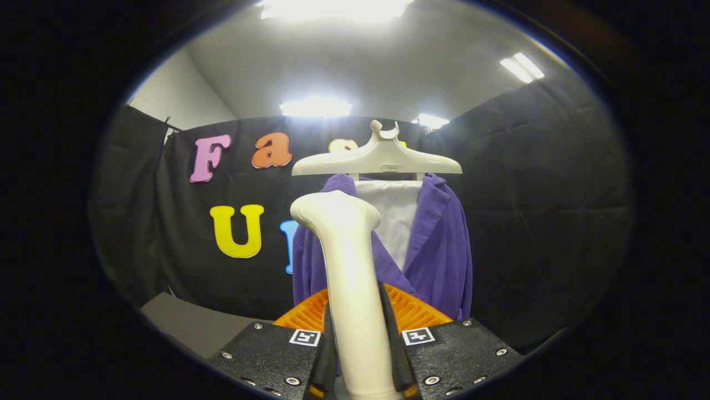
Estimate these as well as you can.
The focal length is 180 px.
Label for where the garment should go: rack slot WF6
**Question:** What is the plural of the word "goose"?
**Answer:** Geese

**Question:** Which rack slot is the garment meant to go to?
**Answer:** It should go to rack slot WF6.

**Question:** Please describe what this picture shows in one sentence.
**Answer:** A gripper with orange fingers holds a cream-coloured object in front of a purple jacket on a white hanger, with colourful letters on a black curtain behind.

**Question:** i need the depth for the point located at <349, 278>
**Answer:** Seen from the camera, the point located at <349, 278> lies at a depth of 11.2cm.

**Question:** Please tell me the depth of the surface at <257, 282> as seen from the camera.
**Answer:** The distance from the camera to the surface at <257, 282> is 73.8cm.

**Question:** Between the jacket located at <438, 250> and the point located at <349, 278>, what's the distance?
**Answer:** As the crow flies, the jacket located at <438, 250> to the point located at <349, 278> is 26.2cm.

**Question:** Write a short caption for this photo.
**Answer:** Gripper facing a purple jacket

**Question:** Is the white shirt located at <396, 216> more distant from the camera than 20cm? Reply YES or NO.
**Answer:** YES.

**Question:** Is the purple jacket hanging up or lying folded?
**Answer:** It is hanging up on a hanger.

